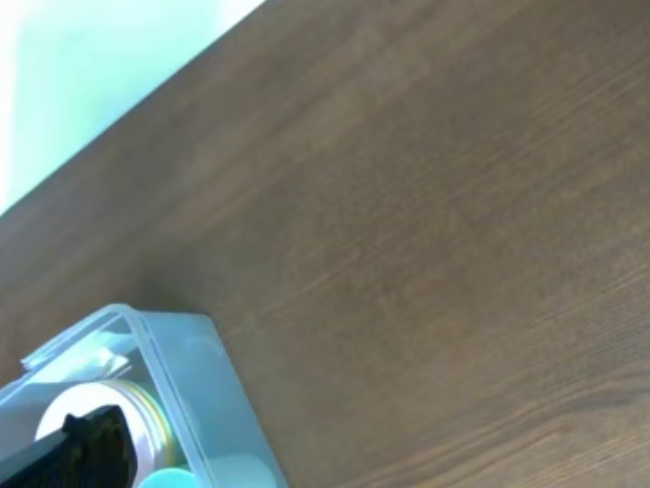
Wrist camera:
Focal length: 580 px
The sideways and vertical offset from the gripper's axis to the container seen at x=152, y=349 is 0.180 m left and 0.172 m down.
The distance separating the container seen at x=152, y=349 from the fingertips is 0.355 m.
